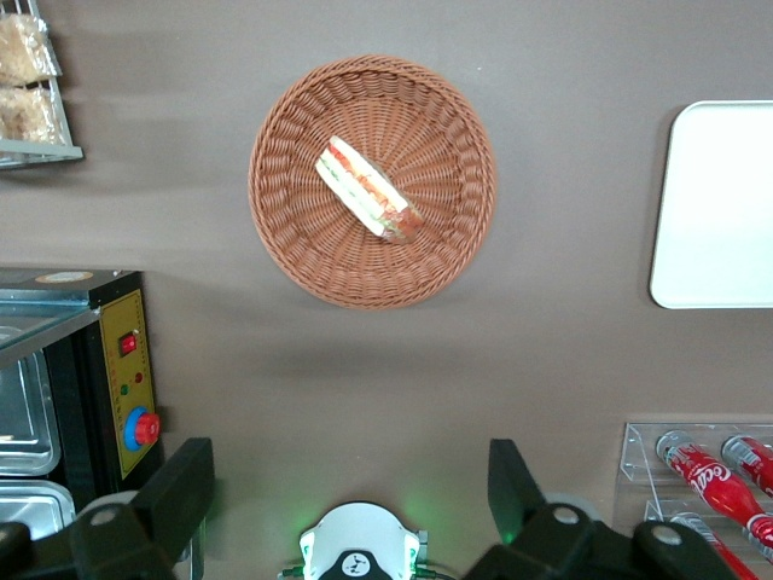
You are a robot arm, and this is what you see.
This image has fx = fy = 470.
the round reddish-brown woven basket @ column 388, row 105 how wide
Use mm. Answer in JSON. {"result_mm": 289}
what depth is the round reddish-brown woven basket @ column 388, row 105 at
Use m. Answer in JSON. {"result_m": 0.567}
